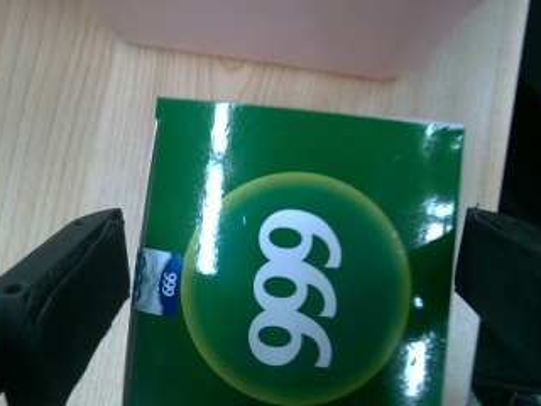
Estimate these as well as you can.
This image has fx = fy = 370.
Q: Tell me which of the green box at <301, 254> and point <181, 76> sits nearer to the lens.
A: The green box at <301, 254>.
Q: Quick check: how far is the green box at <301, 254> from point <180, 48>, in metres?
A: 0.121 m.
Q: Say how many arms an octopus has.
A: An octopus has eight arms.
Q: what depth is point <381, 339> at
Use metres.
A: 0.086 m.
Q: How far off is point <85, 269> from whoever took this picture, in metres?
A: 0.070 m.
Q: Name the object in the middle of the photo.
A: A shiny green box
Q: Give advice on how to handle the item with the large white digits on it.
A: Hold it gently by its sides so that it doesn't get crushed.
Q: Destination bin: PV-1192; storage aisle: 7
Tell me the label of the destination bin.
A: The destination bin is labelled PV-1192.
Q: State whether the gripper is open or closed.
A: The gripper is open.
